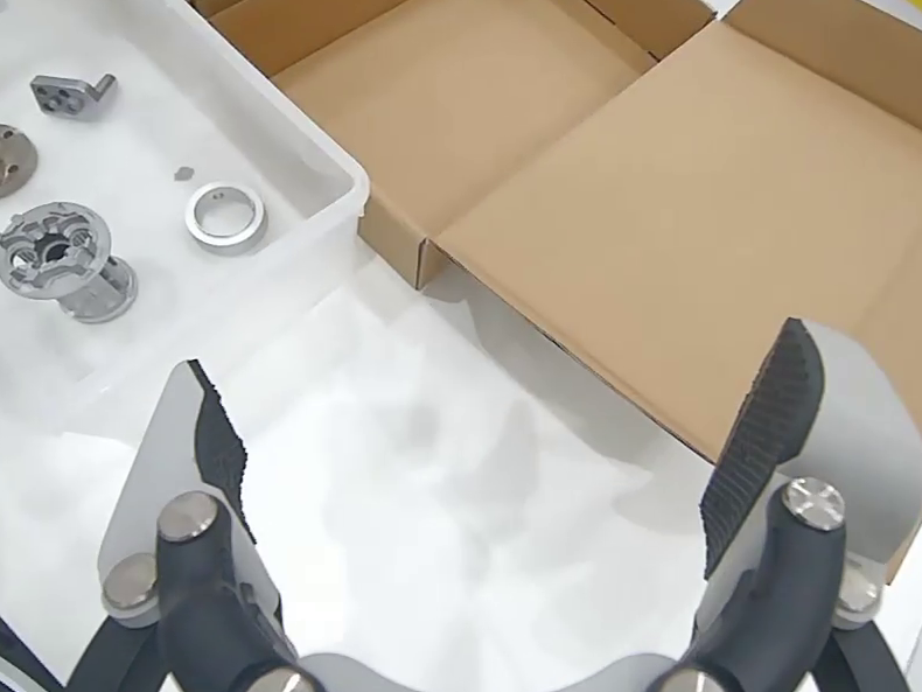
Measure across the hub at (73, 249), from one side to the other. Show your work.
Real size ≈ 5.2 cm
Opposite edges: (52, 300), (91, 209)
Apparent size = √((91 − 52)² + (300 − 209)²) = 99 px
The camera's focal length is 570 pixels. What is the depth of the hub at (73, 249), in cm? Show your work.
Distance from the camera = focal length × real size ÷ apparent size = 570 × 5.2 ÷ 99 = 29.9 cm
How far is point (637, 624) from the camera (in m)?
0.316
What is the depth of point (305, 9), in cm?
40.6
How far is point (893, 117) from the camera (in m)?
0.380
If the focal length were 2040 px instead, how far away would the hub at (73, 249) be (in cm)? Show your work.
Distance from the camera = focal length × real size ÷ apparent size = 2040 × 5.2 ÷ 99 = 107.2 cm
